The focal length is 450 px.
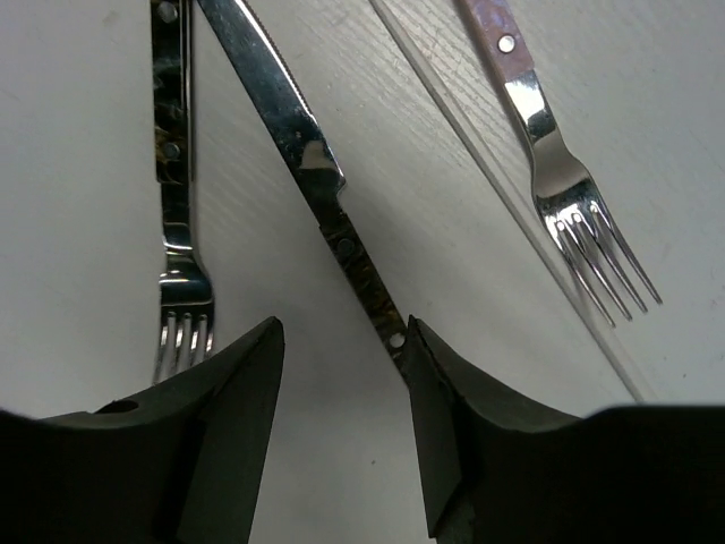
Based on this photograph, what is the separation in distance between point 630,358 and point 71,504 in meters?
0.216

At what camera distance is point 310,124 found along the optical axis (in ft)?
0.555

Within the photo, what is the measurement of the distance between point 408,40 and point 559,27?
2.14 inches

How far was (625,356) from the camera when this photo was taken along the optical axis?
0.652 ft

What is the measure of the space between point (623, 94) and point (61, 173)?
0.222 meters

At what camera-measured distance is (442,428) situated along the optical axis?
8.5 centimetres

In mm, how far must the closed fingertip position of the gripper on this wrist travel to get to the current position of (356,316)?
46

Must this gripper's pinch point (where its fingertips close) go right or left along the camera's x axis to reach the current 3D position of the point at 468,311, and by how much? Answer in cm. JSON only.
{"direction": "right", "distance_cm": 5.2}

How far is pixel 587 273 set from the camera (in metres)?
0.187

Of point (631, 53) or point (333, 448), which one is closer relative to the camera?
point (631, 53)

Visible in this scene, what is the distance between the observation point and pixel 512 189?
0.579 ft

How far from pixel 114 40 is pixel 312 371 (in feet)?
0.502

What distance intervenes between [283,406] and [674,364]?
0.181 meters

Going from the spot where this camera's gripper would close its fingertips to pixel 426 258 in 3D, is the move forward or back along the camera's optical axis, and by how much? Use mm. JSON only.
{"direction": "forward", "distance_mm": 37}

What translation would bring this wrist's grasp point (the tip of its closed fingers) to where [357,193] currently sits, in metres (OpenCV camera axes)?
(0.004, -0.051, 0.029)

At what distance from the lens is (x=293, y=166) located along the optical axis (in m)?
0.174

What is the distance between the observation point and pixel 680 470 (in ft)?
0.103

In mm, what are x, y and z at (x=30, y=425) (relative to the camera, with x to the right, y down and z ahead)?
(-31, 13, 40)

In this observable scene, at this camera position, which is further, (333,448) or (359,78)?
(333,448)

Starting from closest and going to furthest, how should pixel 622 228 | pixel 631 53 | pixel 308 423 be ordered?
pixel 631 53, pixel 622 228, pixel 308 423

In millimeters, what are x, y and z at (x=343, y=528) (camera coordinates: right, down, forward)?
(-10, 133, 234)

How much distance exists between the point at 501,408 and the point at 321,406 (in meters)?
0.146

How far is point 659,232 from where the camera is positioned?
0.593 ft

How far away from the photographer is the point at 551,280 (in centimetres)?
18.8

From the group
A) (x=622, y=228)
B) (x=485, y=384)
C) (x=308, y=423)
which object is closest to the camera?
(x=485, y=384)

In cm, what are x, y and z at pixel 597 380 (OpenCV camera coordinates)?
(10.8, 4.7, 20.3)
